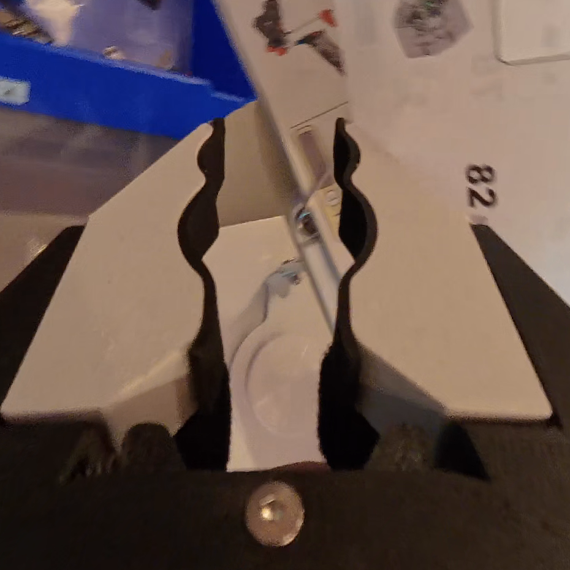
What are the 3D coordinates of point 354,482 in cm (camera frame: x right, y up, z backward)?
(0.7, -1.9, -5.8)

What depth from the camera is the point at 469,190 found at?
0.424 feet

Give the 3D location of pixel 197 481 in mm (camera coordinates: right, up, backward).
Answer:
(-9, -19, -58)

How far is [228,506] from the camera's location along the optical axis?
0.185ft

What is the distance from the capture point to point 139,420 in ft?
0.23

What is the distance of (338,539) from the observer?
0.180 feet

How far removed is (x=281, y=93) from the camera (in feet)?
0.59

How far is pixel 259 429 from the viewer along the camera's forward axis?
13.64 inches

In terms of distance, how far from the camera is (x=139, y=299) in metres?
0.08

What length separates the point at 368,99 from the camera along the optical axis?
0.13m

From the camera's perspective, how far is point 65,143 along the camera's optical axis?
0.999 ft
